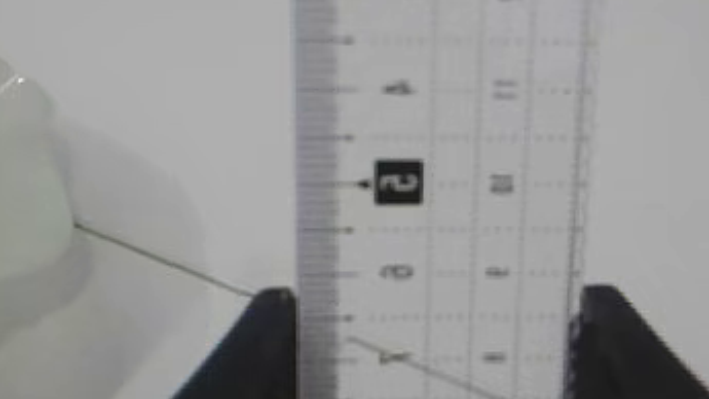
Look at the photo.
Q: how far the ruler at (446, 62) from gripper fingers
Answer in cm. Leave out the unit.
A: 3.4
